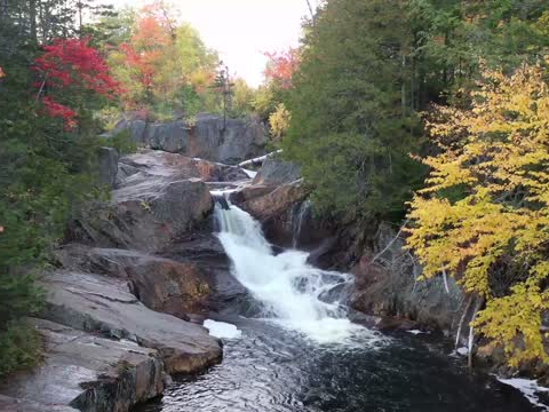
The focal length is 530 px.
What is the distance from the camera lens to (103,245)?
19.3 m

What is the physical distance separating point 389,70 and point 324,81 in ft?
7.78

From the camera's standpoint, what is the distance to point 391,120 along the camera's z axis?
1656 centimetres

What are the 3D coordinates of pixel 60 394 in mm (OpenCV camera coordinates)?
(-3407, 2989, 8373)

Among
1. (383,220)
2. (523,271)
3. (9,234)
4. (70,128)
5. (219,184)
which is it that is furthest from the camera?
(219,184)

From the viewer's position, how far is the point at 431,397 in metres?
11.1

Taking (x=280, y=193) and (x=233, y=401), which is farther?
(x=280, y=193)

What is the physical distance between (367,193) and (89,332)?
990 centimetres

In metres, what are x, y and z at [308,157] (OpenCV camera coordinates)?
(1.19, -1.71, 18.70)

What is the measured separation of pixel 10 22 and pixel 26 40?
612 millimetres

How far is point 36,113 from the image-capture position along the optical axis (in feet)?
42.7

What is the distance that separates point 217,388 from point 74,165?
7.77 m

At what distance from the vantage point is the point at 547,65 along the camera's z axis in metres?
11.1

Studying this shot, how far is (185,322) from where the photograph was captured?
1500 centimetres

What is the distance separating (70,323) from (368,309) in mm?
9211

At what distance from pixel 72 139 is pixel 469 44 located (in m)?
10.6

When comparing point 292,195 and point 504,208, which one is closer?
point 504,208

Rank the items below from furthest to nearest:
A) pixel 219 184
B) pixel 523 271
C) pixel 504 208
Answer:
pixel 219 184
pixel 523 271
pixel 504 208

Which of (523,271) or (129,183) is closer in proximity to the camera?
(523,271)

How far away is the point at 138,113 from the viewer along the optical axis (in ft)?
138

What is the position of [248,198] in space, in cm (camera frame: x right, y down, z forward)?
(-121, -35, 2490)

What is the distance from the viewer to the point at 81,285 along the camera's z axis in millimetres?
13943

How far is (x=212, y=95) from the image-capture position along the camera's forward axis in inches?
1892
